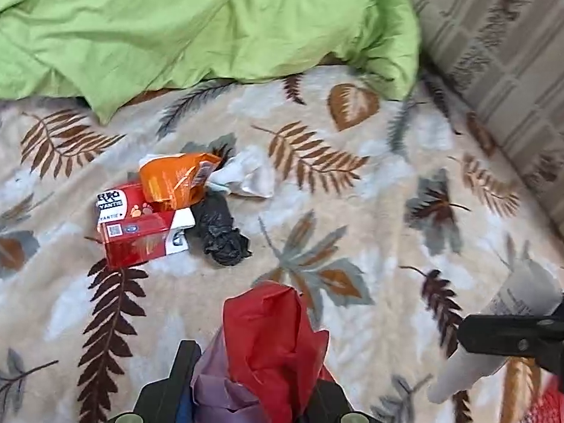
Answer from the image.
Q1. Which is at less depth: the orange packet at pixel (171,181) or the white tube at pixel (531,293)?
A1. the white tube

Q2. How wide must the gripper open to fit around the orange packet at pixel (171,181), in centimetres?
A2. 6.7 centimetres

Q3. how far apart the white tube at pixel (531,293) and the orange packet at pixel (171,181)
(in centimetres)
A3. 30.8 centimetres

